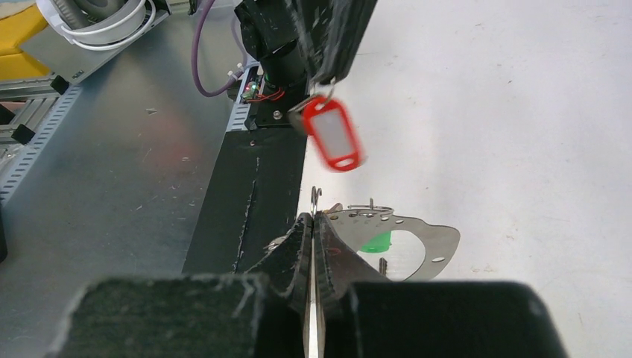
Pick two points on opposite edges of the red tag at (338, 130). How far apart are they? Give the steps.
Actual size ≈ 1.9 cm
Endpoints: (316, 142), (352, 124)
Size in pixels = √((352 - 316)² + (142 - 124)²) = 40 px
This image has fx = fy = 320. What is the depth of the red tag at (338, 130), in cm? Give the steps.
Depth = focal length · actual size / size in pixels = 320 · 1.9 / 40 = 15.2 cm
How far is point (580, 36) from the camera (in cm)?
45.2
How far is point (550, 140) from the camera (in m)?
0.37
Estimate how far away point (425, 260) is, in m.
0.32
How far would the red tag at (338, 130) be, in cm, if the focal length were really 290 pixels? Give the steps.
Depth = focal length · actual size / size in pixels = 290 · 1.9 / 40 = 13.8 cm
